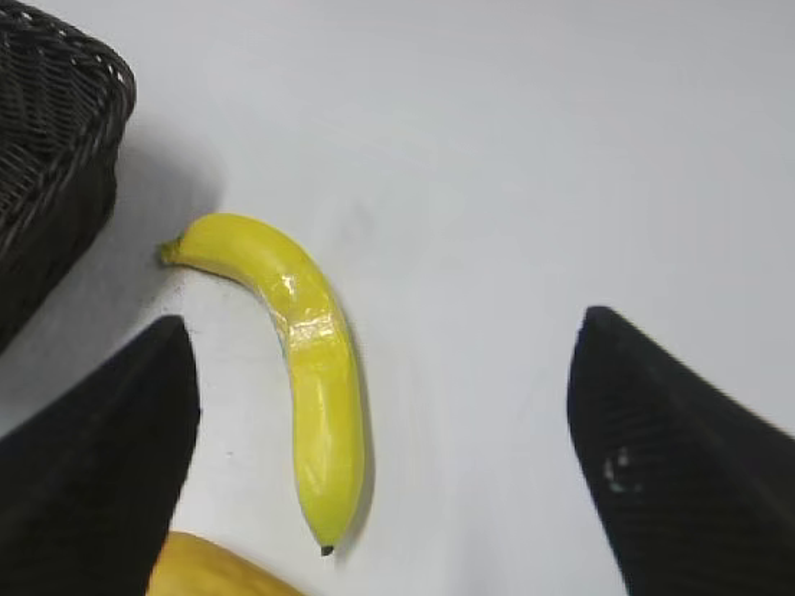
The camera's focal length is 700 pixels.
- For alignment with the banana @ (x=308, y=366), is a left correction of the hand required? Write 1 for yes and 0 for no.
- 1
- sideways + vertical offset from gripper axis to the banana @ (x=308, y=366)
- Left 3.3 cm, down 11.5 cm.
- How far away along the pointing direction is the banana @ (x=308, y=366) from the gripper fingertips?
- 16.2 cm.
